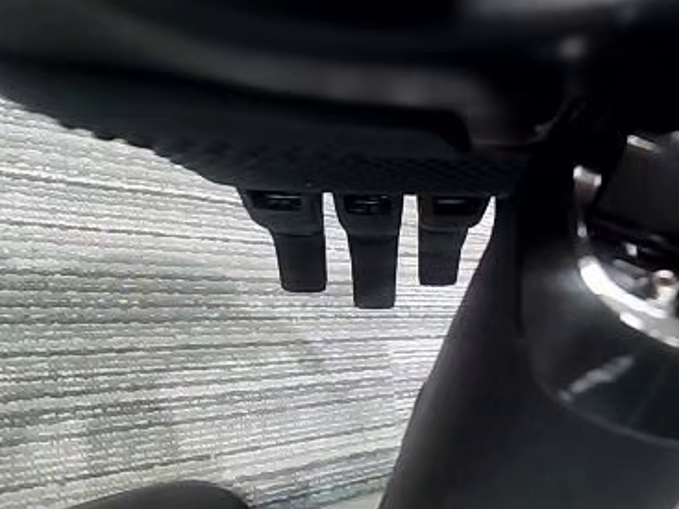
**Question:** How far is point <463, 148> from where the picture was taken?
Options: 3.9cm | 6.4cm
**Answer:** 6.4cm

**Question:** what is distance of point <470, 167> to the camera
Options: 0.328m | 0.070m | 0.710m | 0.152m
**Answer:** 0.070m

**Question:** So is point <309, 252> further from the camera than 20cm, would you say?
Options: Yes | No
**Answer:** No

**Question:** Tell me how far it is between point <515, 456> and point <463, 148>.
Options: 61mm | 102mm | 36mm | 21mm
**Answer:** 36mm

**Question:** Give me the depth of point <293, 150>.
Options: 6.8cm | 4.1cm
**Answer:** 6.8cm

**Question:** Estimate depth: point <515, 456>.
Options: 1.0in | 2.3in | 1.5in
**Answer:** 2.3in

